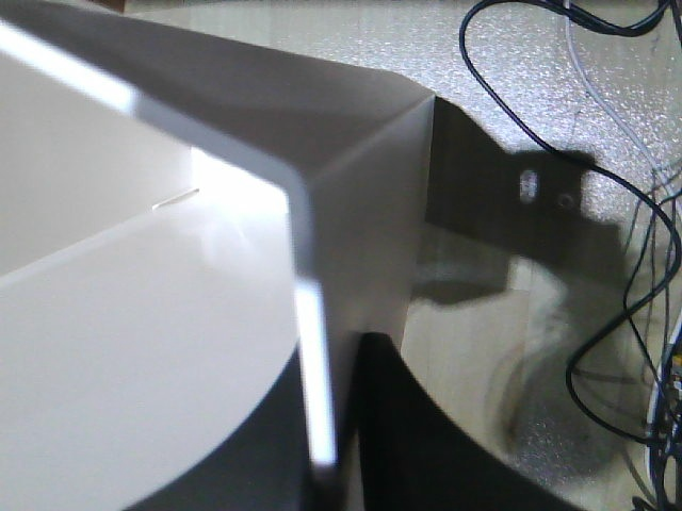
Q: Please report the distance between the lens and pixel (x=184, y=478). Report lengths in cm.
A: about 6.4 cm
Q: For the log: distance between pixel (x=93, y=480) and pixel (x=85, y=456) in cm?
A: about 1.4 cm
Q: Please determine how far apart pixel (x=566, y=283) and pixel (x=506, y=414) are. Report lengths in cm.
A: about 19.1 cm
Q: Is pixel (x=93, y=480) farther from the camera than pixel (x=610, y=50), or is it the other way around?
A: pixel (x=610, y=50)
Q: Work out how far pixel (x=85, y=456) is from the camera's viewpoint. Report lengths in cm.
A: about 23.3 cm
